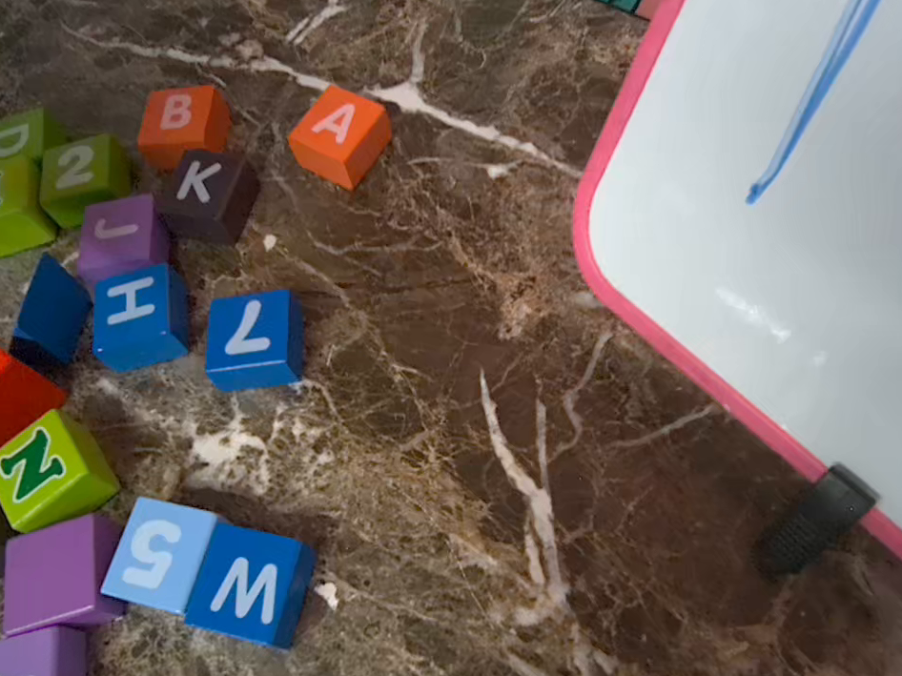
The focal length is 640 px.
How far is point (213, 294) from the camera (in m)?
0.25
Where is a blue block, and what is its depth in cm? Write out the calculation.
Position in the image: (256, 326)
Edges: (208, 345), (302, 335)
Size in the image = √((302 − 208)² + (345 − 335)²) = 95 px
Actual size ≈ 3.3 cm
Distance = focal length × actual size / size in the image = 640 × 3.3 / 95 = 22.2 cm
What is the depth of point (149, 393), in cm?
24.0
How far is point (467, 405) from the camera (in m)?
0.22
